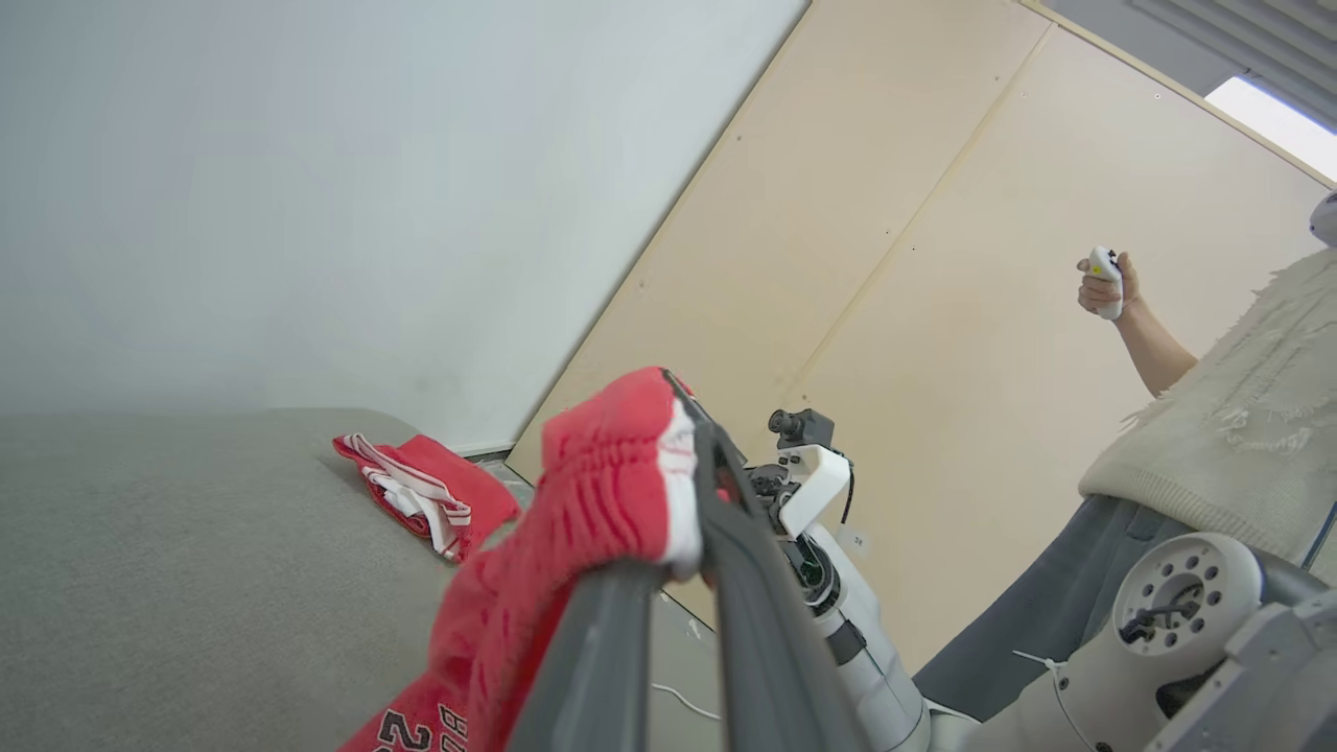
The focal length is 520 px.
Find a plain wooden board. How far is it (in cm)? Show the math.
Position in the image: (874, 92)
Opposite edges: (692, 183), (852, 296)
Apparent size = sqrt((852 - 692)**2 + (296 - 183)**2) = 196 px
Real size ~ 53.2 cm
Depth = focal length * real size / apparent size = 520 * 53.2 / 196 = 141.1 cm
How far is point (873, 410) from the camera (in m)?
1.30
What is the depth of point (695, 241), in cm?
143.8
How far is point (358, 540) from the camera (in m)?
0.48
